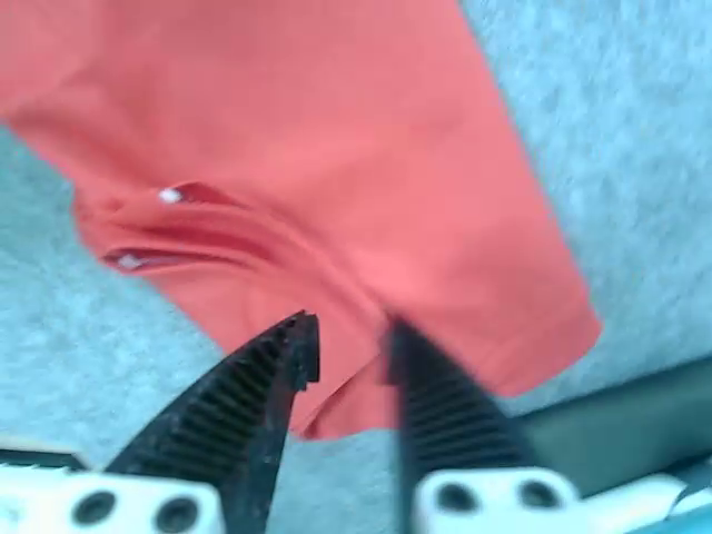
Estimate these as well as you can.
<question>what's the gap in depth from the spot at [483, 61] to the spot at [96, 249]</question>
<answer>1.3 inches</answer>
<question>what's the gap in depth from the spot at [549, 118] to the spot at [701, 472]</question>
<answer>1.3 inches</answer>
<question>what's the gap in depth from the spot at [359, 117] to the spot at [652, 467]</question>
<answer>1.6 inches</answer>
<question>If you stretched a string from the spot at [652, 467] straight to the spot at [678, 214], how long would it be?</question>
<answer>4.4 inches</answer>
